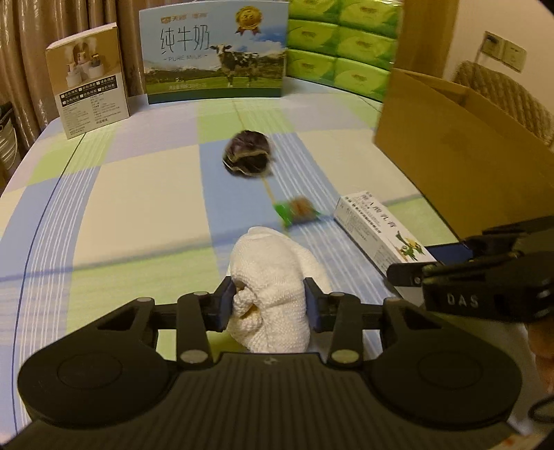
Which one is deeper in the image, pixel (116, 315) or pixel (380, 165)? Tell me briefly.
=> Of pixel (380, 165) and pixel (116, 315), the one farther from the camera is pixel (380, 165).
How far back from the lens is pixel (255, 170)? Tell me briefly.
=> In this image, the depth of pixel (255, 170) is roughly 28.2 cm.
camera to pixel (302, 31) longer than camera to pixel (193, 65)?
=> yes
Along the viewing direction, how far away is pixel (334, 352)? Tell me briefly.
=> Pixel (334, 352) is at a depth of 6.3 cm.
How far would I have to move to get from pixel (359, 83) to pixel (255, 170) in a straight line? Tell me briefly.
=> The Euclidean distance from pixel (359, 83) to pixel (255, 170) measures 40.6 cm.
What's the distance from my viewpoint to pixel (359, 83)? Tell me briefly.
=> The range from the camera to pixel (359, 83) is 50.6 cm.
